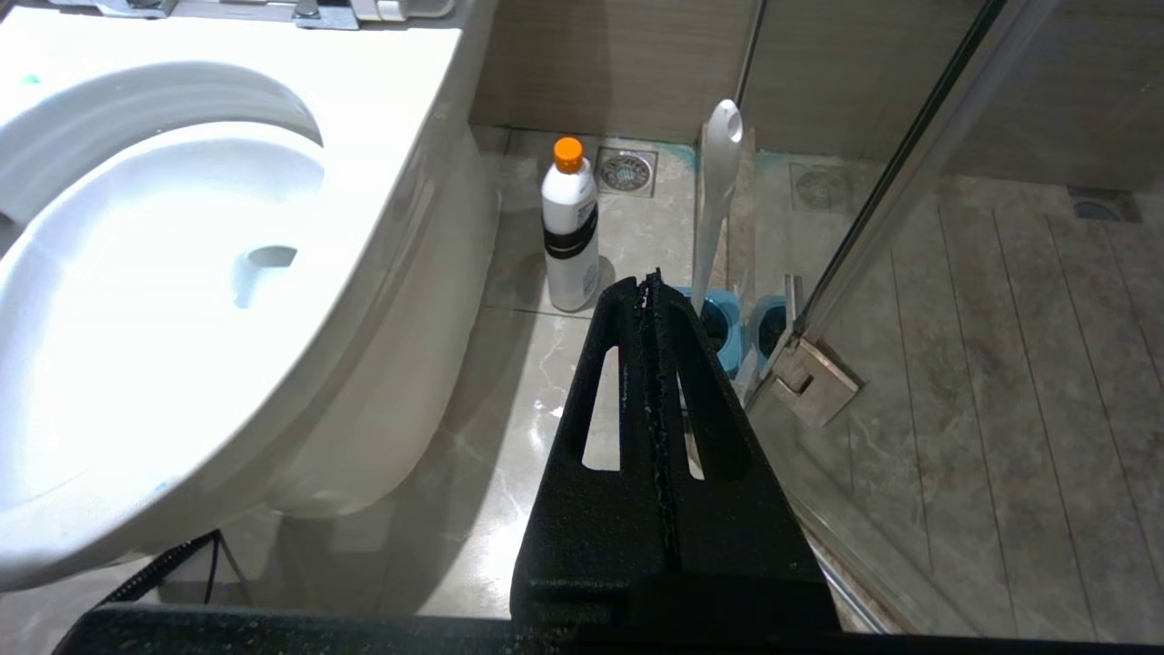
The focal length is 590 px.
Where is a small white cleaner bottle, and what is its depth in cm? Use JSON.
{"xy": [567, 185], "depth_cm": 64.1}
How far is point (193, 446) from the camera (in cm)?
32.2
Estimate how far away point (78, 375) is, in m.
0.481
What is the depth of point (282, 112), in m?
0.516
